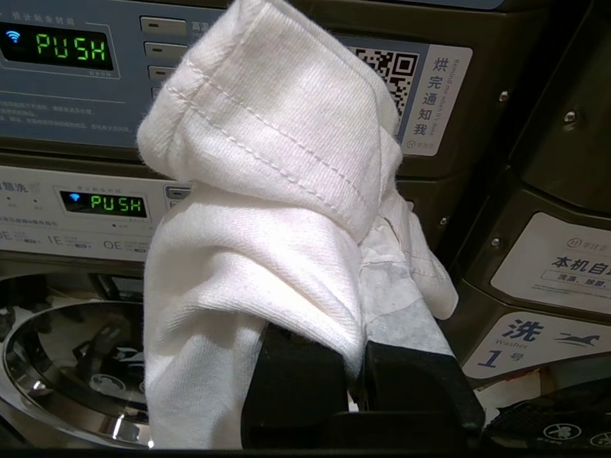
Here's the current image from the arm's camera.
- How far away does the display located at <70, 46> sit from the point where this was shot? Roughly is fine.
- It's 26 cm away.
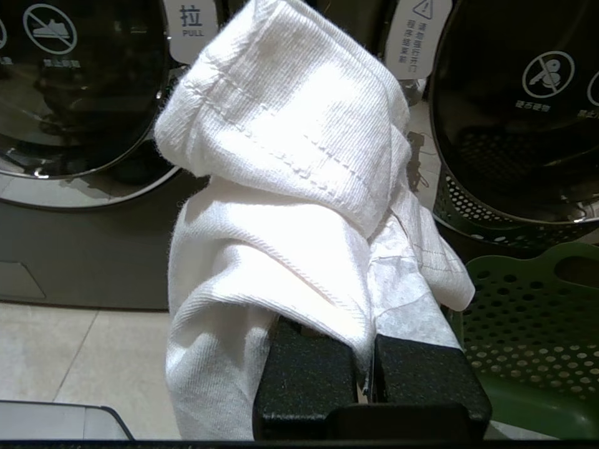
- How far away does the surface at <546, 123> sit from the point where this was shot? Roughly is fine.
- It's 48 cm away.
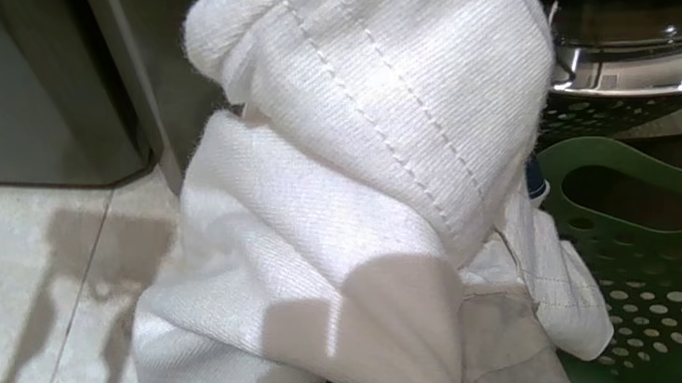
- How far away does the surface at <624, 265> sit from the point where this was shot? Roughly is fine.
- It's 48 cm away.
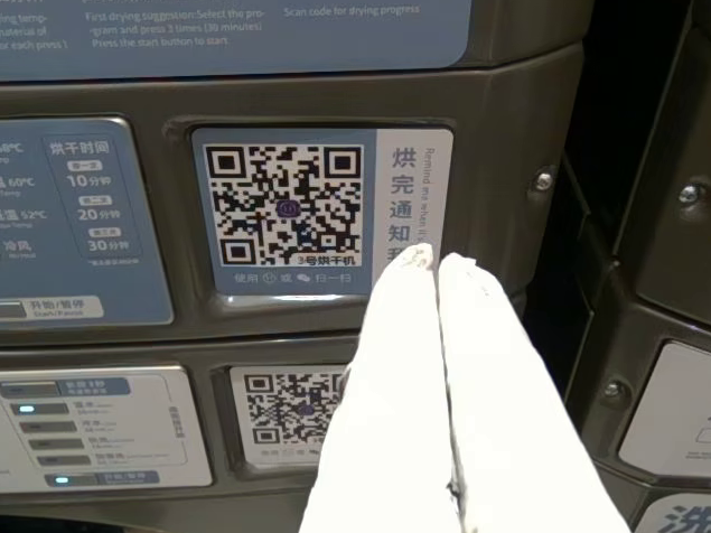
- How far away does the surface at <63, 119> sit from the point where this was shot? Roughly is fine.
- It's 27 cm away.
